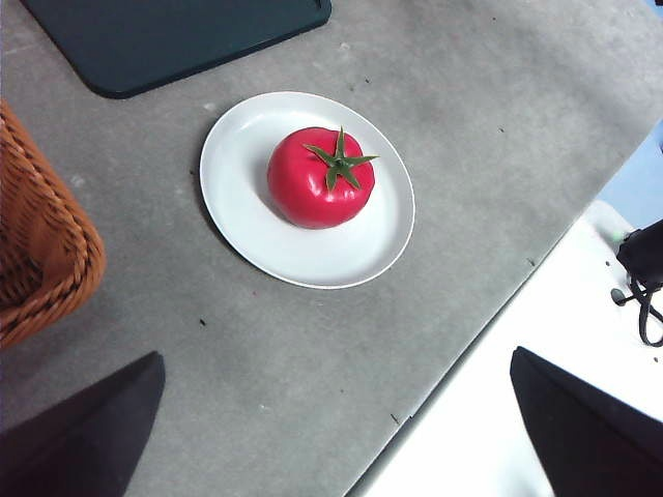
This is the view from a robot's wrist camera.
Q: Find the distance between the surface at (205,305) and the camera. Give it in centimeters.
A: In camera coordinates, the surface at (205,305) has a depth of 34 centimeters.
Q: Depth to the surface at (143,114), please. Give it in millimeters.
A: The surface at (143,114) lies at roughly 383 millimeters from the camera.
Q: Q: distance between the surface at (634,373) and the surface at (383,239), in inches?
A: A straight line from the surface at (634,373) to the surface at (383,239) would be 11 inches long.
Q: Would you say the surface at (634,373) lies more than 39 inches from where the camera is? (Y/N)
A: N
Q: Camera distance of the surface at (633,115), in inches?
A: Along the camera's viewing axis, the surface at (633,115) is 26 inches out.
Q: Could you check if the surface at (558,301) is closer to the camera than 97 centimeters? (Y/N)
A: Y
